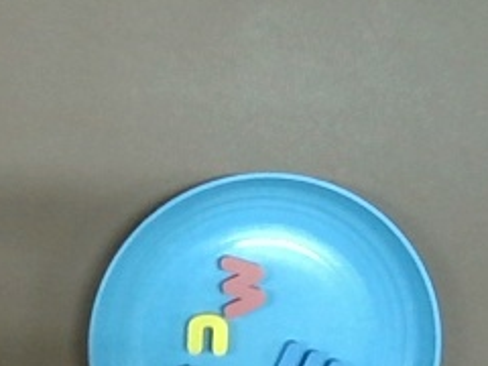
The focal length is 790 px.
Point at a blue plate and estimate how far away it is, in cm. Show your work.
Location: (267, 324)
Edge pixels: (90, 343), (440, 343)
Span in pixels = 440 − 90 = 350 px
Physical span ≈ 19.6 cm
Depth = focal length × physical span / span in pixels = 790 × 19.6 / 350 = 44.2 cm
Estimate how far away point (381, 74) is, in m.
0.44
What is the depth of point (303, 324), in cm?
45.7
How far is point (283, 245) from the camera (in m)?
0.45
